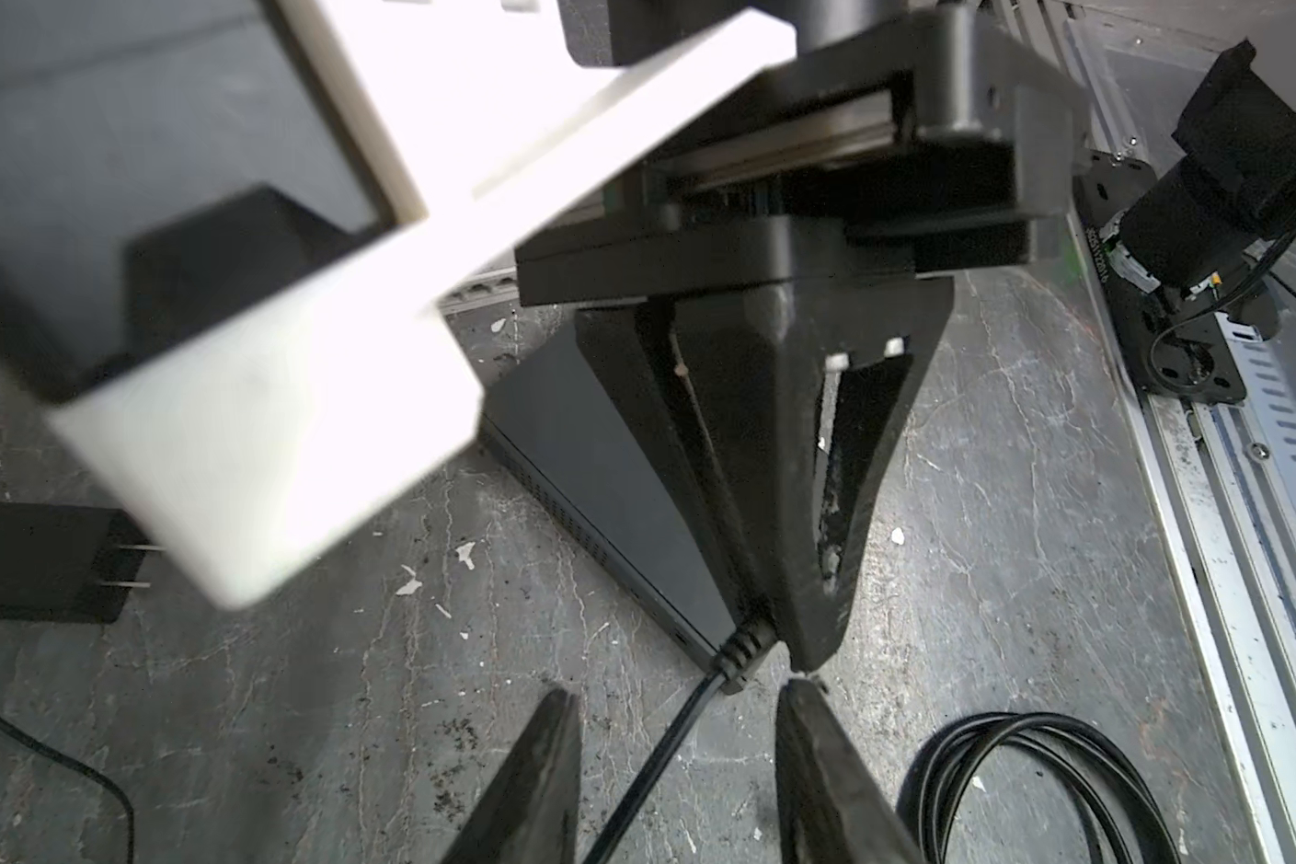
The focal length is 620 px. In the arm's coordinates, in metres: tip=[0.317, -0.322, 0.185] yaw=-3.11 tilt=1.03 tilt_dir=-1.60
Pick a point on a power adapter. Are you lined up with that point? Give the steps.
Power adapter: pixel (47, 563)
Going straight down, the gripper lands at: (625, 772)
Error right in the picture ≈ -0.206 m
Error up in the picture ≈ 0.058 m
Picture right, in the arm's axes = (cos(yaw), sin(yaw)) = (cos(-3.11), sin(-3.11)) = (-1.000, -0.032)
Picture up, in the arm's axes = (-sin(yaw), cos(yaw)) = (0.032, -1.000)
Move = error right × picture right + error up × picture up = -0.206 × (-1.000, -0.032) + 0.058 × (0.032, -1.000) = (0.208, -0.051) m
Goal = tip + move = (0.317, -0.322) + (0.208, -0.051) = (0.525, -0.373) m
Distance to move = √(0.208² + (-0.051)²) = 0.214 m
Lined up (within 0.02 m)? 0.214 ≥ 0.02, so no
